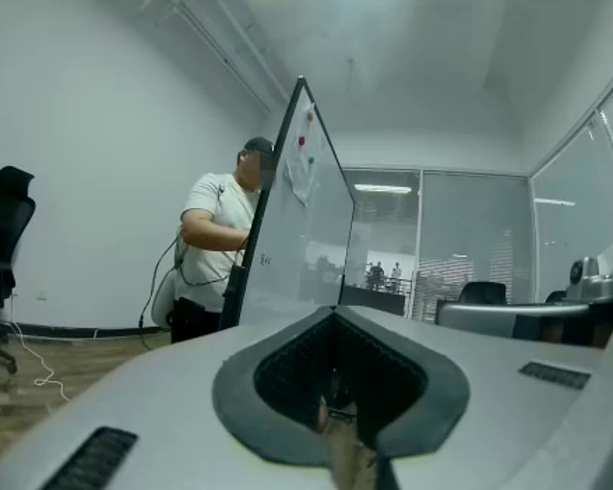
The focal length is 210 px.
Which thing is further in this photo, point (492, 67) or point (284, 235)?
point (492, 67)

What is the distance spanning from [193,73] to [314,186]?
233.0cm

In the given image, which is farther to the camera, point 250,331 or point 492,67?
point 492,67

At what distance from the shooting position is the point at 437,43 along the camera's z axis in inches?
51.52

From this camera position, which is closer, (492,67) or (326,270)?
(326,270)

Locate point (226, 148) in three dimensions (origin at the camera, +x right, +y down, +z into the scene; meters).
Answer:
(-1.051, -1.191, 2.457)

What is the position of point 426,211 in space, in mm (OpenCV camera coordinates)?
(1225, -312, 1915)

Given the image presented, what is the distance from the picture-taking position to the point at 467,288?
1.144 m

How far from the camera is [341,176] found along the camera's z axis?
110.1cm

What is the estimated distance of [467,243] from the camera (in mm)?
1734

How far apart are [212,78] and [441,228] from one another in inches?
123.01

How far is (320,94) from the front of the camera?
8.351ft

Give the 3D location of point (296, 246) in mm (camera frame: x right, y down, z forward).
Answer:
(-32, 5, 700)

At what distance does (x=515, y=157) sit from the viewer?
1.495 m

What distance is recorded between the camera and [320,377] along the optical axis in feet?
0.320

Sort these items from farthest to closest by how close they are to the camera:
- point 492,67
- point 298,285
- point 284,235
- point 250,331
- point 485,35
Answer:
point 492,67 > point 485,35 > point 298,285 > point 284,235 > point 250,331

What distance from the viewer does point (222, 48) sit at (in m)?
1.761

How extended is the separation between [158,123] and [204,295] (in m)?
1.838

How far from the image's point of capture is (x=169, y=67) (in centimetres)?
152.1

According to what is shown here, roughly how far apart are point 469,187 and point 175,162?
122.75 inches

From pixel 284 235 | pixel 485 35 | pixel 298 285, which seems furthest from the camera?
pixel 485 35

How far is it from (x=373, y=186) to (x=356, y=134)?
752 mm

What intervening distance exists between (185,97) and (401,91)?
2.645m
